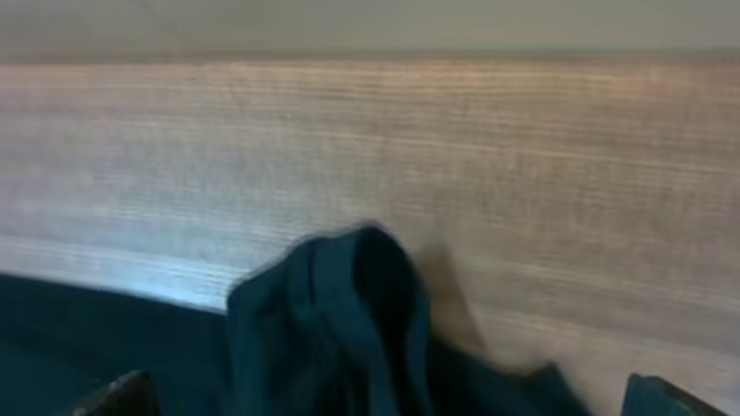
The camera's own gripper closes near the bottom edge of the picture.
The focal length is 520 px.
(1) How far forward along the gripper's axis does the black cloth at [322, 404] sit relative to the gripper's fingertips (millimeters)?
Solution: ~50 mm.
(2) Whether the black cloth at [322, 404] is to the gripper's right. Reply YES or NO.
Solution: NO.
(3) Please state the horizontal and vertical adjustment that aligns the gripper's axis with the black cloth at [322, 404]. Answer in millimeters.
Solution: 25 mm to the left, then 52 mm down.
